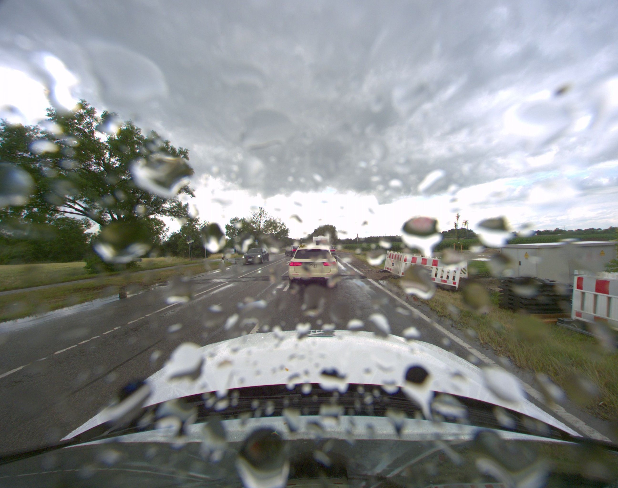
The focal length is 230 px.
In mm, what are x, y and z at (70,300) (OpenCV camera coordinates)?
(-7899, 1863, 7536)

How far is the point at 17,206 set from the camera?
41.8 ft

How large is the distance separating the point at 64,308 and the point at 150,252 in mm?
65956

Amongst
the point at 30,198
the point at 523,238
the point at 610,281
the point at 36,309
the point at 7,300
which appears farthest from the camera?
the point at 523,238

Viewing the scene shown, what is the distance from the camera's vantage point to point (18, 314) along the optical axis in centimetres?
598

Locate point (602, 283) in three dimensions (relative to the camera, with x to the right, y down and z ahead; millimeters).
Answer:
(5409, 760, 4319)

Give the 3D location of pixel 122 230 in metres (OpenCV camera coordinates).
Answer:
(-15.73, -1.00, 19.08)

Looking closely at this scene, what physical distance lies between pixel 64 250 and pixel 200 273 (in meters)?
67.1

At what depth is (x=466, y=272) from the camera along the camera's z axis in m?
13.9

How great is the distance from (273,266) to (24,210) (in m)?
14.3

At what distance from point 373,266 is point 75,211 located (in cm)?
2304

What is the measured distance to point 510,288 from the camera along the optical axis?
592 centimetres

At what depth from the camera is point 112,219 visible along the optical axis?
67.8ft

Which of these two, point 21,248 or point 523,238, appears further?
point 21,248

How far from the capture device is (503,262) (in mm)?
11228

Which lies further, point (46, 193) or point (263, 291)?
point (46, 193)

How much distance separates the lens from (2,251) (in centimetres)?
5531

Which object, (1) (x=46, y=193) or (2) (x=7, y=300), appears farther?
(1) (x=46, y=193)

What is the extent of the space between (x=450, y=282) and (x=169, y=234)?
79.6 meters

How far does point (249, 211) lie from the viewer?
198ft

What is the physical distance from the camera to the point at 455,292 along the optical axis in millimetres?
7908

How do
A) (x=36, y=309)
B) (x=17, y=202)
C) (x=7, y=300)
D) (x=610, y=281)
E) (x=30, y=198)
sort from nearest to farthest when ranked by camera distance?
(x=610, y=281), (x=36, y=309), (x=7, y=300), (x=17, y=202), (x=30, y=198)

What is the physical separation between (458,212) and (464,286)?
33.0ft
